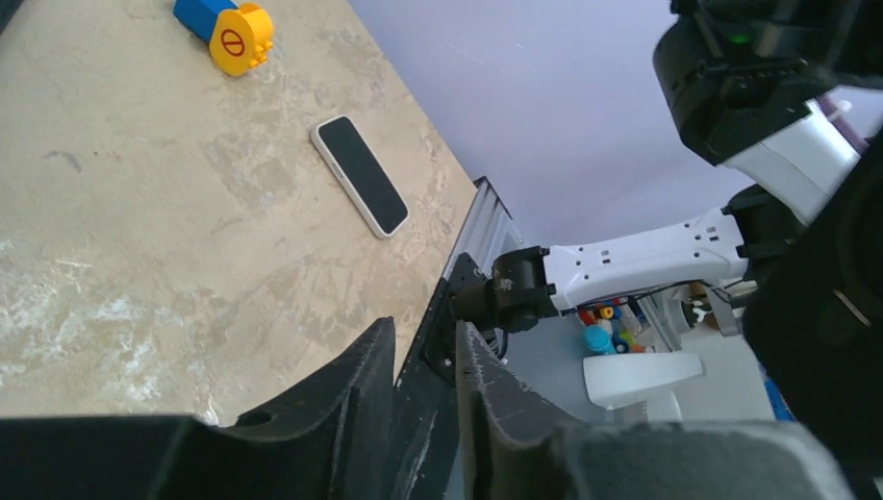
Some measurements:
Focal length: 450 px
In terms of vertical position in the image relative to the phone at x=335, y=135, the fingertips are further down.
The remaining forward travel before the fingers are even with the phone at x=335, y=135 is 36.7 cm.
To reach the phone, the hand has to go left.
